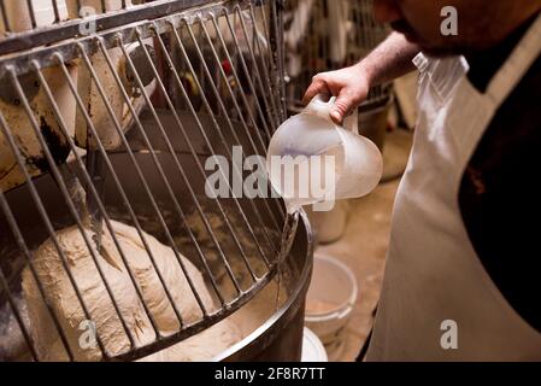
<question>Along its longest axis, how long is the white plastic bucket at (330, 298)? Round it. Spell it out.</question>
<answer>Twenty-nine centimetres.</answer>
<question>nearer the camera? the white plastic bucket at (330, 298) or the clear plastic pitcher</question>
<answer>The clear plastic pitcher.</answer>
